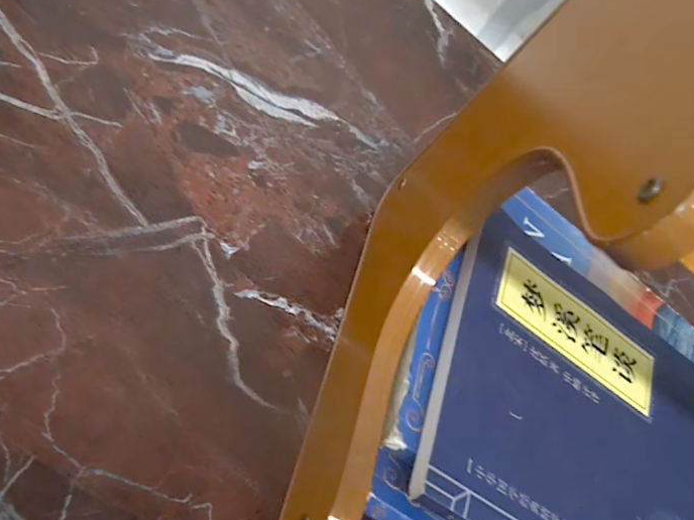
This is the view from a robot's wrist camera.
* **point (56, 288) depth estimate:** 231 millimetres.
* **viewer distance to point (128, 272):** 250 millimetres.
* **point (274, 259) vs point (125, 297) closest:** Point (125, 297).
* **range to point (604, 218):** 161 millimetres.
* **range to point (311, 184):** 327 millimetres.
* **point (195, 24) observed depth:** 336 millimetres.
* **real distance point (604, 218) to point (311, 184):** 184 millimetres.
